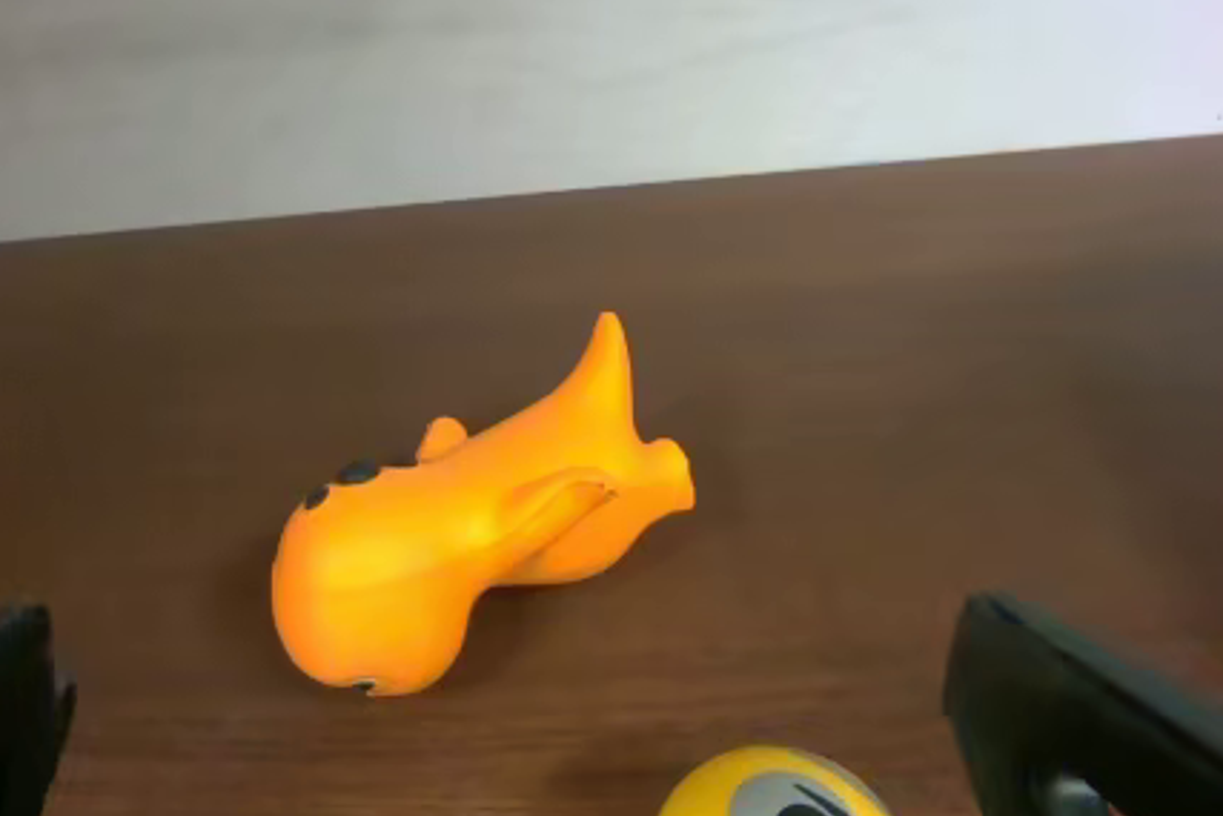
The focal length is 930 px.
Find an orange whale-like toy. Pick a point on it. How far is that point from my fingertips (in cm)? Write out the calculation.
Where the fingertips would meet: pixel (508, 646), depth ≈ 9.5 cm
Orange whale-like toy: pixel (522, 502), depth ≈ 28.2 cm
Forward = object depth − fingertip depth = 28.2 − 9.5 = 18.7 cm
Right of the fingertips ≈ 0.2 cm
Down from the fingertips ≈ 2.2 cm
Total distance = √(forward² + right² + down²) = √(18.7² + 0.2² + 2.2²) = 18.8 cm
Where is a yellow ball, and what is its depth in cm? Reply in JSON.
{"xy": [763, 788], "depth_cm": 19.4}
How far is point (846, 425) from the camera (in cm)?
38.1
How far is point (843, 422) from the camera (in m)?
0.383
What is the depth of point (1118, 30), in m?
0.549
